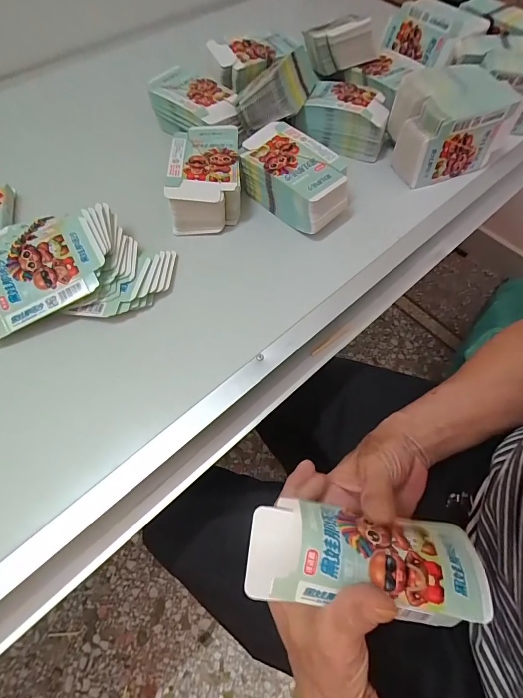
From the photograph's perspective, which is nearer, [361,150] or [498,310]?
[361,150]

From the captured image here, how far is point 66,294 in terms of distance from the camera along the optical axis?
362 mm

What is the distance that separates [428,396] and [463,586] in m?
0.17

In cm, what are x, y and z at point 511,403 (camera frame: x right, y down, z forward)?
(23.5, 5.1, 32.6)

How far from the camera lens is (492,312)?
960 mm

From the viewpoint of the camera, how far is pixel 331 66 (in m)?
0.60

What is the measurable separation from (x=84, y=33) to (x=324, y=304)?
1172 millimetres

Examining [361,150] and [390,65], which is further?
[390,65]

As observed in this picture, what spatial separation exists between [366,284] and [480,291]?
1.27m

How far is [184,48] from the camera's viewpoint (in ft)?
3.22

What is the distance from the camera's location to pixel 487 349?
0.36m

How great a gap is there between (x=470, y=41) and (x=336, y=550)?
2.573 feet

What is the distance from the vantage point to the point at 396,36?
27.96 inches

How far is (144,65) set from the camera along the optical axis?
103.0 centimetres

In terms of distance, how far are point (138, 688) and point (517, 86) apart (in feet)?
4.35

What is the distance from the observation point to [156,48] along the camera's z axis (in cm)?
99.4

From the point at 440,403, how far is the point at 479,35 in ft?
2.17

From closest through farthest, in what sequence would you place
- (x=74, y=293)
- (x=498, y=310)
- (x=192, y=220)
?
(x=74, y=293) → (x=192, y=220) → (x=498, y=310)

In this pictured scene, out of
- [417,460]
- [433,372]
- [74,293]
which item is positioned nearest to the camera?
[417,460]

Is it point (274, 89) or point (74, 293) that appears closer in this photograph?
point (74, 293)

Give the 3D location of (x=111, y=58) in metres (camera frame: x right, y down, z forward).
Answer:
(-0.448, -0.865, 1.034)

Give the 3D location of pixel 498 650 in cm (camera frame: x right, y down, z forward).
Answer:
(16.8, 21.4, 24.6)

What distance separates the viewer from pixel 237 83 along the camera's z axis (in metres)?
0.58
